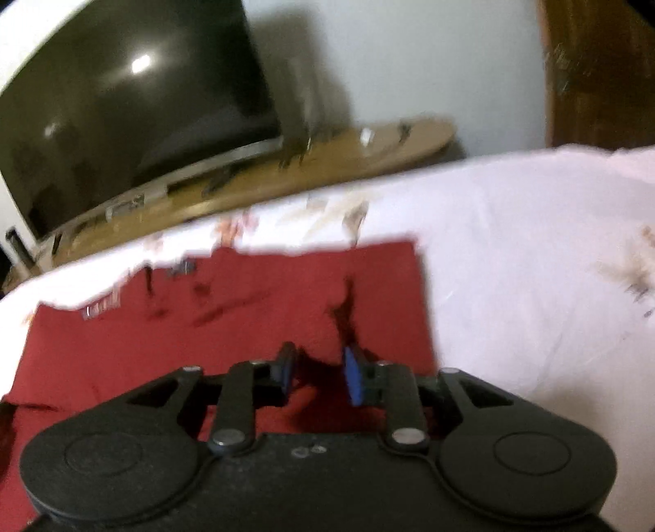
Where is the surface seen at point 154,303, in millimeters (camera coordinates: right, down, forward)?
(-161, 21, 270)

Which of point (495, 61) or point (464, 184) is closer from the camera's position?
point (464, 184)

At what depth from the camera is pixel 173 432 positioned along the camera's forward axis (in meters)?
0.055

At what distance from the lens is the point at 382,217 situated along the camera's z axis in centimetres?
30.0

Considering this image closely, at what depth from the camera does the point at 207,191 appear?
75.0cm

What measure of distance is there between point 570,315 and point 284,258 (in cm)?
22.8

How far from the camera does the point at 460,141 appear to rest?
99.4 centimetres

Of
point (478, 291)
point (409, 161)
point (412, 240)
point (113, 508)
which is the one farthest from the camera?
point (409, 161)

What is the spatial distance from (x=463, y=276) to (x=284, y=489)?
210 millimetres

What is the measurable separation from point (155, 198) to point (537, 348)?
989mm

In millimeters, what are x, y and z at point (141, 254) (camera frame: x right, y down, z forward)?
(-256, -39, 389)

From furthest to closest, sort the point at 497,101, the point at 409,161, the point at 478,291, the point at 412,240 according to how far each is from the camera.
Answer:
the point at 497,101
the point at 409,161
the point at 412,240
the point at 478,291

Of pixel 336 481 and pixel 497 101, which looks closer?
pixel 336 481

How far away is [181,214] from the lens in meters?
0.722

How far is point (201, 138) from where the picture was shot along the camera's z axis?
73.8 centimetres

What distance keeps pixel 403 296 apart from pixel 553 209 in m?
0.213

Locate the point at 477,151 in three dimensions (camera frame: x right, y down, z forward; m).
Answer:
(0.610, -0.505, 1.012)

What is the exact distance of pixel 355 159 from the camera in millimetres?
715

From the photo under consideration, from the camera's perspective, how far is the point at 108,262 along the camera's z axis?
0.413 m

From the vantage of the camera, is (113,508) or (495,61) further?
(495,61)

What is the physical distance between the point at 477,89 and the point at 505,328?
3.568 ft

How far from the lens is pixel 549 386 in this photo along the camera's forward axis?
0.135m

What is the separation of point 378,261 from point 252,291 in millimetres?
100
